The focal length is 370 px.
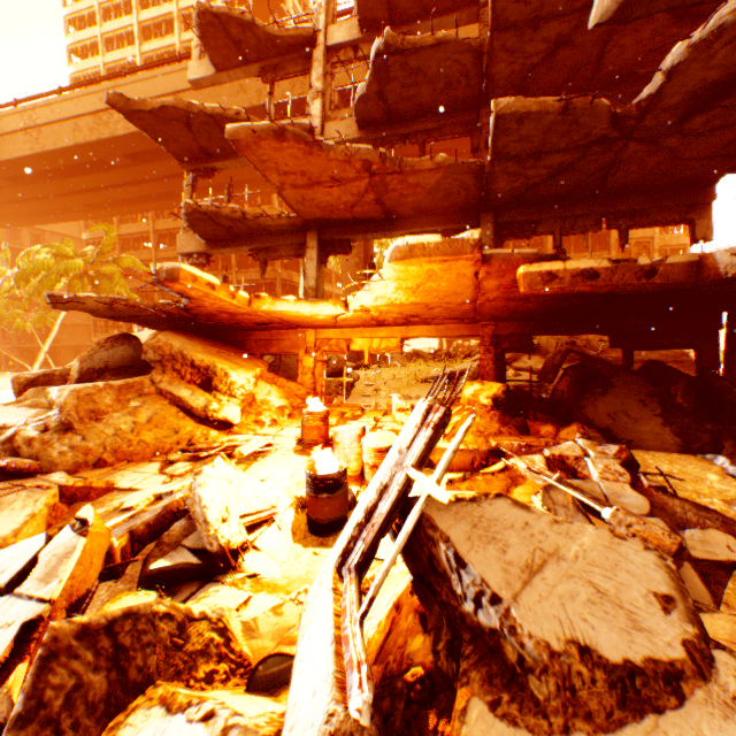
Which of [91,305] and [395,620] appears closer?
[395,620]

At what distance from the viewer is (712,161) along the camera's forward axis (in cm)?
755

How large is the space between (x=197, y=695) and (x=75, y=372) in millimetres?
10515

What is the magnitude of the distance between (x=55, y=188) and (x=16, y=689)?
4049 cm

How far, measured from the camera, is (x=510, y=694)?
182 centimetres

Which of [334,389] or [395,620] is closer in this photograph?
[395,620]

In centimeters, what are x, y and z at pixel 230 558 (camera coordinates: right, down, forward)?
(-137, 190, 366)

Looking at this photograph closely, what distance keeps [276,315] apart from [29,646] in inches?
292

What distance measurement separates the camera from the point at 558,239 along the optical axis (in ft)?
30.9

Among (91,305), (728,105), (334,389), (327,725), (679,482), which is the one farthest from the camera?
(334,389)

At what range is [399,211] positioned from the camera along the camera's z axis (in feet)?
32.7

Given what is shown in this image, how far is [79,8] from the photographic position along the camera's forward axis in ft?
132

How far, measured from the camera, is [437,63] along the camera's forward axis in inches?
344

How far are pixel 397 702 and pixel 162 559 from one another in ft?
8.93

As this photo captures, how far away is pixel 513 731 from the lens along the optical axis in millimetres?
1695

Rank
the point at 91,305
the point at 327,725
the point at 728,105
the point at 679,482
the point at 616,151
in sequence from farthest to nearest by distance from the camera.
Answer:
1. the point at 91,305
2. the point at 616,151
3. the point at 728,105
4. the point at 679,482
5. the point at 327,725

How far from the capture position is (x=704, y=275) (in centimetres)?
447

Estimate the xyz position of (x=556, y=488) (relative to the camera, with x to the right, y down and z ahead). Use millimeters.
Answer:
(2084, 1332, 4078)

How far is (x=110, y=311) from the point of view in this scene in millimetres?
9094

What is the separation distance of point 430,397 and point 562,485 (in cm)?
250

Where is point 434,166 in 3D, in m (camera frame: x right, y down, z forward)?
(1.44, -4.40, 8.02)

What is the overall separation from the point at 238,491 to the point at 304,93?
72.5 ft

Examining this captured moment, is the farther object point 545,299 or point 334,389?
point 334,389
